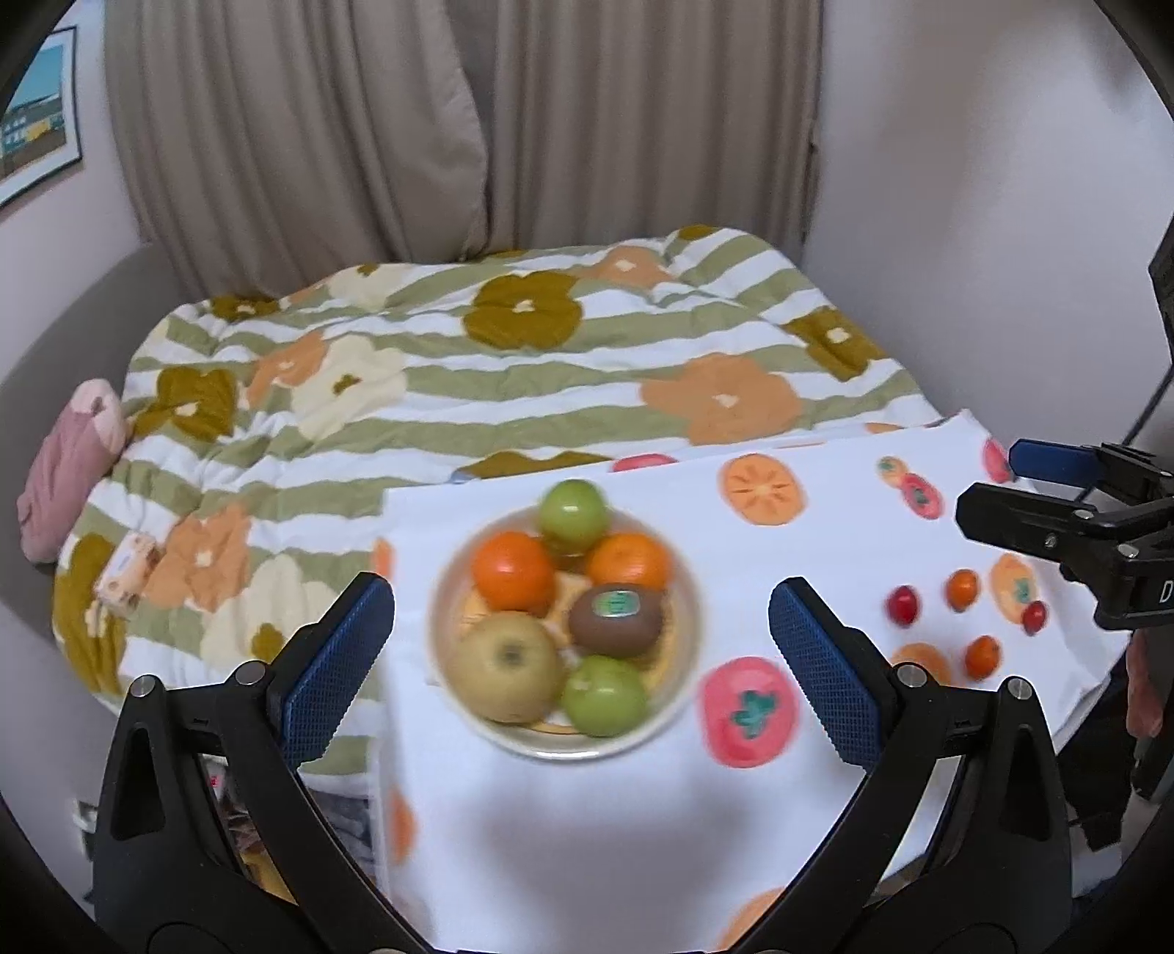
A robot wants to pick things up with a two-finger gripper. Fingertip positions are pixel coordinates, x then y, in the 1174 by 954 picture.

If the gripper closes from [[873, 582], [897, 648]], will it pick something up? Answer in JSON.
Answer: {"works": false, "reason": "slips"}

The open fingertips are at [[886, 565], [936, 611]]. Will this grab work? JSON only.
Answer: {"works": false, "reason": "misses"}

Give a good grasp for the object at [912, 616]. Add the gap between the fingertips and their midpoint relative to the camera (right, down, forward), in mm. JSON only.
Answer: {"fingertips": [[873, 586], [926, 633]], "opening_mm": 69, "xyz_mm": [269, 136, 295]}

